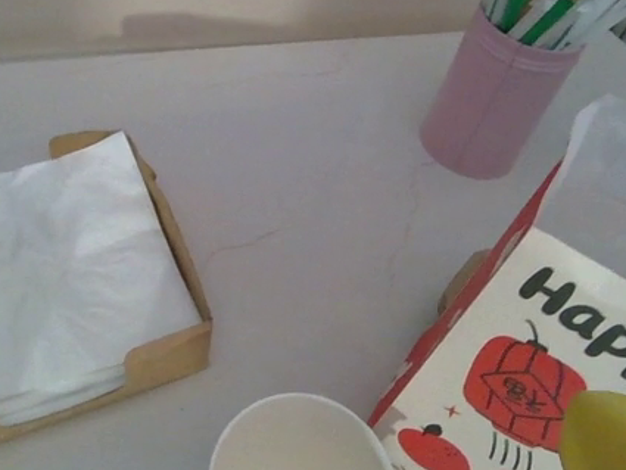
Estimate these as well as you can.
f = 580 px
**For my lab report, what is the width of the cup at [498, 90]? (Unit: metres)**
0.097

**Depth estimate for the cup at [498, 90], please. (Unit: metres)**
0.530

